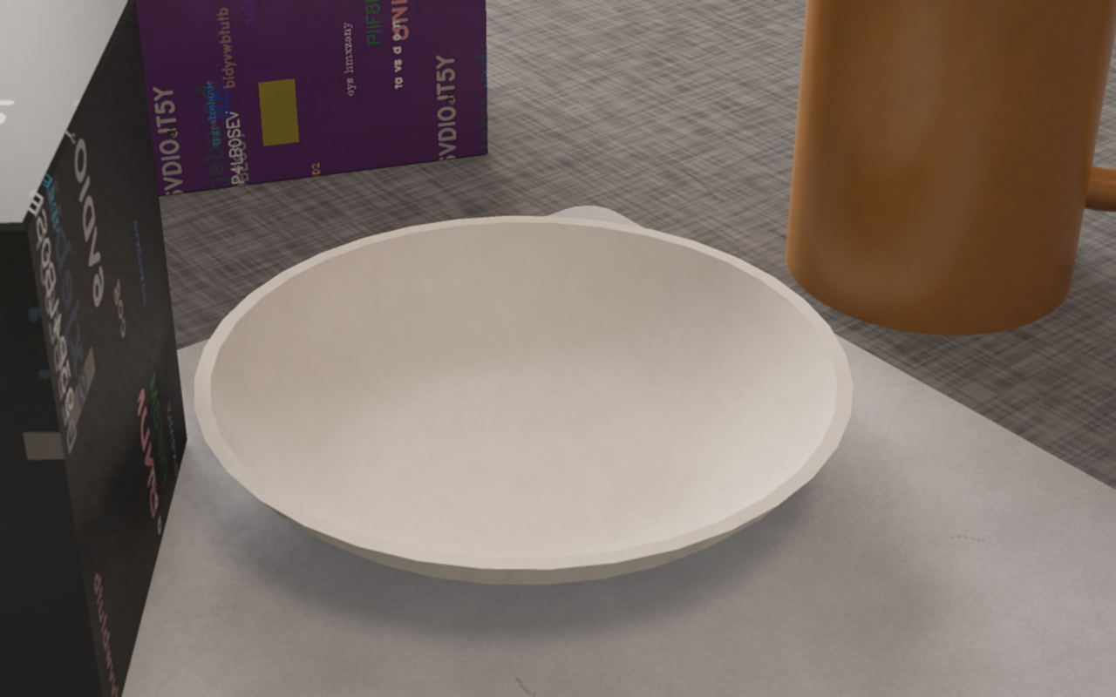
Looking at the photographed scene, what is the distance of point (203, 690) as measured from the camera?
305 millimetres

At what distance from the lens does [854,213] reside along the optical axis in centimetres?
40.0

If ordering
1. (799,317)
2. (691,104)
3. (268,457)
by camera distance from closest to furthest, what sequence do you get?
1. (268,457)
2. (799,317)
3. (691,104)

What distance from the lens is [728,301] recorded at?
382 mm

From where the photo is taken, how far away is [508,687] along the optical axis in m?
0.306

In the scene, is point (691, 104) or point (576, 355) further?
point (691, 104)

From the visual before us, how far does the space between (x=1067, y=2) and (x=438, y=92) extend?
16.6cm

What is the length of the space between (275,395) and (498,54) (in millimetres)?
209

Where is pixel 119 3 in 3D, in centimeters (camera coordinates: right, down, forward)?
(-7.5, -5.9, 31.4)

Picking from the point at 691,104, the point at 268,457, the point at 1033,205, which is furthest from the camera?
the point at 691,104

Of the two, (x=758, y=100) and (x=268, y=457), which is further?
(x=758, y=100)

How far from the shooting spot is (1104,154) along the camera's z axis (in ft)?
1.593

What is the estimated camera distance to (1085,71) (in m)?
0.382

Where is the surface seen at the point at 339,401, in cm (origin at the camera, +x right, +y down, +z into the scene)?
(-4.4, 1.1, 36.9)

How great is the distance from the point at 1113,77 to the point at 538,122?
0.557 ft

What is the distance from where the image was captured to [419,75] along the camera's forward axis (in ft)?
1.522

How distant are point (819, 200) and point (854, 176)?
1.4cm

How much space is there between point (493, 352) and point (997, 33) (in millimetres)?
122

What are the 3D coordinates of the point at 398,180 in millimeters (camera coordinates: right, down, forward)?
(-41, -43, 469)

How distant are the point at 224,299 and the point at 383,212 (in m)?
0.054

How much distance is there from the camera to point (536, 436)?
36.3 centimetres

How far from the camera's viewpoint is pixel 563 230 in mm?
398
